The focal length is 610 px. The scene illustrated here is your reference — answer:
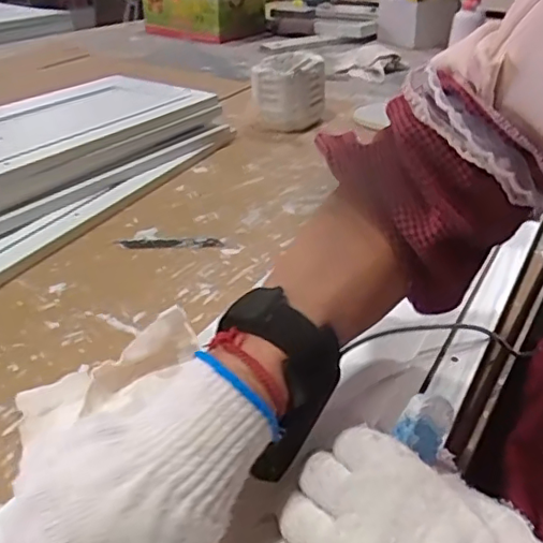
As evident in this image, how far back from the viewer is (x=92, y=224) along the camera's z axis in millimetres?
590

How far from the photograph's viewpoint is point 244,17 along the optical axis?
4.589ft

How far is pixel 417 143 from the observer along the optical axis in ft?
0.929

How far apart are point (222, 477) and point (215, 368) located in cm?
4.4

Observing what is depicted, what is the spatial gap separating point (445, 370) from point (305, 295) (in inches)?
6.29

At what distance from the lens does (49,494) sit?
0.231 metres

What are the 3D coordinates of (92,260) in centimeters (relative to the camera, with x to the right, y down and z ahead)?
(-15.3, -1.0, 53.7)

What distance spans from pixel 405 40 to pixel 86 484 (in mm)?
1335

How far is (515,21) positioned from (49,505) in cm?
28.6

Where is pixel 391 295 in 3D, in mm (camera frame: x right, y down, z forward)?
(60, 12, 307)

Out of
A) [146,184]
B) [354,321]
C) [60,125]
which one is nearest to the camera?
[354,321]

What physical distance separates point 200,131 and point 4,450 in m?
0.482

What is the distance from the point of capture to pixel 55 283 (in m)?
0.509

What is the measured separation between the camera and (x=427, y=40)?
132.1cm

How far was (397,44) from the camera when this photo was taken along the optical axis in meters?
1.370

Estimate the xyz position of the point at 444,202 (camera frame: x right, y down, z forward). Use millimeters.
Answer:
(79, -31, 275)

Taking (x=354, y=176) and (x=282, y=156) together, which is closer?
(x=354, y=176)

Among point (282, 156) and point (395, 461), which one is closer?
point (395, 461)

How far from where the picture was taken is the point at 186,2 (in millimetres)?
1424

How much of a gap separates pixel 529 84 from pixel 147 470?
8.78 inches

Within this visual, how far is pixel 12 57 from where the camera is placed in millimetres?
1210

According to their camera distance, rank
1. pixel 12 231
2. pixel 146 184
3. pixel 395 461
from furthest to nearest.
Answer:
pixel 146 184 > pixel 12 231 > pixel 395 461

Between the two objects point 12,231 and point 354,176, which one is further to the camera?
point 12,231
